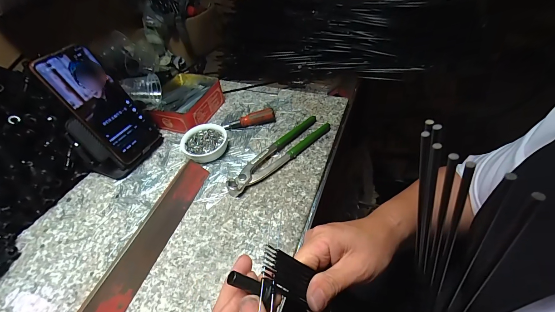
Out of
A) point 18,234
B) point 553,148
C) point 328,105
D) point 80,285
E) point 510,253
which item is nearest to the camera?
point 553,148

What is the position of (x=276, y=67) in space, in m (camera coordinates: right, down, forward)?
(-0.002, -0.205, 0.606)

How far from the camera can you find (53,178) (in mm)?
381

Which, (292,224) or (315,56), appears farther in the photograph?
(315,56)

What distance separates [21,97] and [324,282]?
0.519 m

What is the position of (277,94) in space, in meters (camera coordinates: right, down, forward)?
(0.000, -0.127, 0.536)

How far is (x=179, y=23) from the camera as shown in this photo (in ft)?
2.106

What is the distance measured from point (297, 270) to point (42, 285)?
30.2 cm

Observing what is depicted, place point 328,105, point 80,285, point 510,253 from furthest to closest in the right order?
1. point 328,105
2. point 80,285
3. point 510,253

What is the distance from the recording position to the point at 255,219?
0.337m

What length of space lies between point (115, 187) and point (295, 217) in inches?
10.97

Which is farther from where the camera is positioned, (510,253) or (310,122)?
(310,122)

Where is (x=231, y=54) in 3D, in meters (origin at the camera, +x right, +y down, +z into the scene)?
(-0.110, -0.242, 0.622)

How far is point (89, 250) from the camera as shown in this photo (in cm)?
32.7

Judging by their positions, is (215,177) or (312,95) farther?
(312,95)

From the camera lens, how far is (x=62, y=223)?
0.358 meters

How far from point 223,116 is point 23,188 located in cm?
31.1

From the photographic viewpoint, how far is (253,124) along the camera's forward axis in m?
0.464

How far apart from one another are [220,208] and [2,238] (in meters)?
0.271

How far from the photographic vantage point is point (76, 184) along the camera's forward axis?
40.9 centimetres

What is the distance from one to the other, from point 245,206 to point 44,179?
0.967 ft

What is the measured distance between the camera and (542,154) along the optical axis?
8.32 inches

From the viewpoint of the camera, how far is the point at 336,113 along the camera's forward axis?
0.477 m
